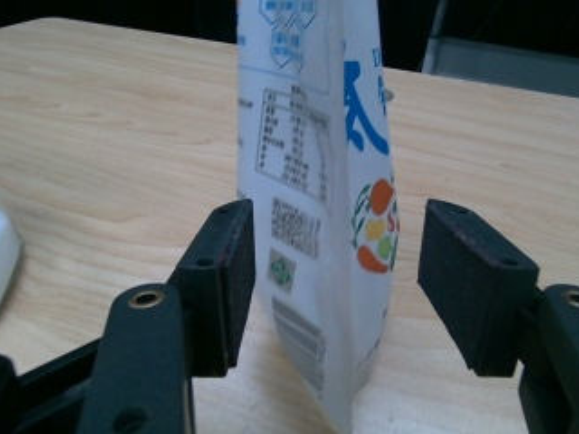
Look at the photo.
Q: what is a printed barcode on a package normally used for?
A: it's normally scanned to identify the product, like at a checkout.
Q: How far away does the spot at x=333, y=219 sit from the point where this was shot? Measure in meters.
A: Depth: 0.090 meters.
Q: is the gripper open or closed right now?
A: the gripper is open, with its two black jaws spread apart.
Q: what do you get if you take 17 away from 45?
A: 45 minus 17 is 28.
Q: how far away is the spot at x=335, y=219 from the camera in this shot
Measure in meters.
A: I'd estimate 0.090 meters.
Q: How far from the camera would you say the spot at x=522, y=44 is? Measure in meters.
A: Depth: 1.349 meters.
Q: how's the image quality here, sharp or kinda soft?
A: a bit soft and grainy
